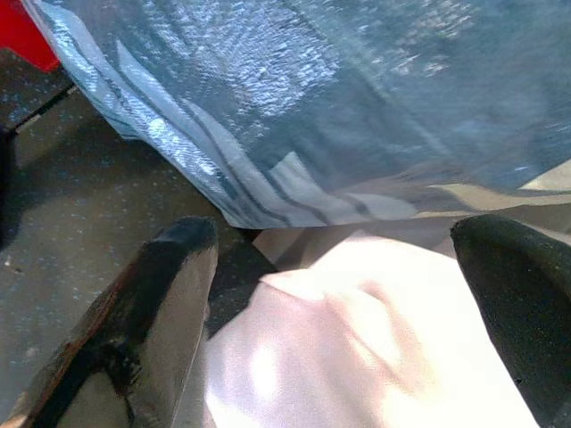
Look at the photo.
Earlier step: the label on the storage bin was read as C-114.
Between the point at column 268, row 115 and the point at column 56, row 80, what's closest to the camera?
point at column 268, row 115

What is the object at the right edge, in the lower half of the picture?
A black gripper finger

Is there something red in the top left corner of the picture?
Yes, part of a red object shows in the top left corner.

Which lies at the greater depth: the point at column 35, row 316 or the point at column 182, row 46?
point at column 35, row 316

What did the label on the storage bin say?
C-114

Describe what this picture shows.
Two dark gripper fingers reach in over pale, crumpled material, with a shiny blue plastic sheet or bag above and a dark speckled surface on the left.

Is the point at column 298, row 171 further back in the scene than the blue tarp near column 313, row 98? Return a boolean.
True

